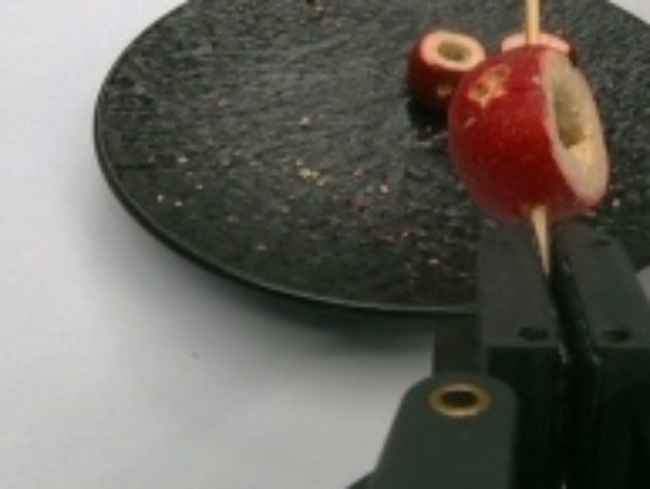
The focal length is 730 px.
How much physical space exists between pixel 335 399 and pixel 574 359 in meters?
0.117

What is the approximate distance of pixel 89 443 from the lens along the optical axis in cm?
18.7

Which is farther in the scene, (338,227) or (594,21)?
(594,21)

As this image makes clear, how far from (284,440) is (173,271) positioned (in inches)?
2.67

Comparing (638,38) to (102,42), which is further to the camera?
(102,42)

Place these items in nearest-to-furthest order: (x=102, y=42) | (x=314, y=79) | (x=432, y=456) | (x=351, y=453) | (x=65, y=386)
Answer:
(x=432, y=456) < (x=351, y=453) < (x=65, y=386) < (x=314, y=79) < (x=102, y=42)

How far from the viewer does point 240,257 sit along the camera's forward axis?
0.198m

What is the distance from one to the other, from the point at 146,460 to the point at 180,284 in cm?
5.5

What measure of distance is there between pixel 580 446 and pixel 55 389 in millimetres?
154

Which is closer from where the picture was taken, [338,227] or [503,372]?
[503,372]

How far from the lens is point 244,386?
195 mm

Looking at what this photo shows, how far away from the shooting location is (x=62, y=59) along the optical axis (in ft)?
1.033

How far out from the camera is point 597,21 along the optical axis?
0.943 ft

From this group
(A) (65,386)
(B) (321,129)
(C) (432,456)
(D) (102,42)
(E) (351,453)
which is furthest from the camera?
(D) (102,42)

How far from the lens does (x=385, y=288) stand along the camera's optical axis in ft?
0.622

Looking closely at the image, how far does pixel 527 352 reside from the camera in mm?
76

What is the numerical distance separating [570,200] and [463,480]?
0.066m

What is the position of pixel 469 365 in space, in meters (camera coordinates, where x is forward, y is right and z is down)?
(0.083, 0.017, 0.014)

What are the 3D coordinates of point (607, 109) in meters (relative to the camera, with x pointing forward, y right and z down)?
(0.256, 0.104, -0.050)

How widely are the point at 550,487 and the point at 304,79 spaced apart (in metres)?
0.222

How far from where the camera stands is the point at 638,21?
28.0 cm

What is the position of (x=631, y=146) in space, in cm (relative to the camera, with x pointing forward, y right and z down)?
(23.6, 10.5, -3.4)

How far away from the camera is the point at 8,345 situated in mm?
210
